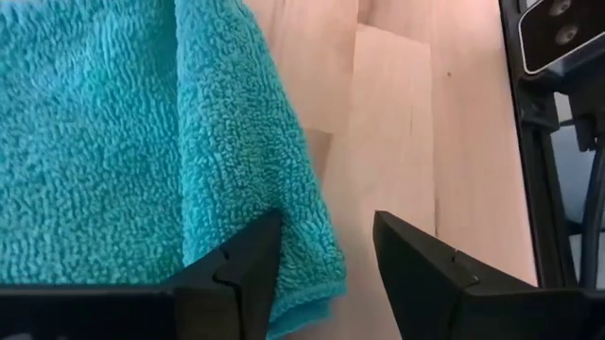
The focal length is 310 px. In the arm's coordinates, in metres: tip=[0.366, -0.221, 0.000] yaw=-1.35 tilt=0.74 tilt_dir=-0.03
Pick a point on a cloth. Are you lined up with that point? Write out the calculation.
Cloth: at (143, 142)
Going straight down, the gripper lands at: (333, 226)
Error right in the picture ≈ -0.068 m
Error up in the picture ≈ 0.027 m
Picture right, in the arm's axes = (cos(yaw), sin(yaw)) = (cos(-1.35), sin(-1.35)) = (0.219, -0.976)
Picture up, in the arm's axes = (-sin(yaw), cos(yaw)) = (0.976, 0.219)
Move = error right · picture right + error up · picture up = -0.068 · (0.219, -0.976) + 0.027 · (0.976, 0.219) = (0.011, 0.072) m
Target = tip + move = (0.366, -0.221) + (0.011, 0.072) = (0.377, -0.149) m
Distance to move = √(0.011² + 0.072²) = 0.073 m
Lined up (within 0.02 m)? 0.073 ≥ 0.02, so no
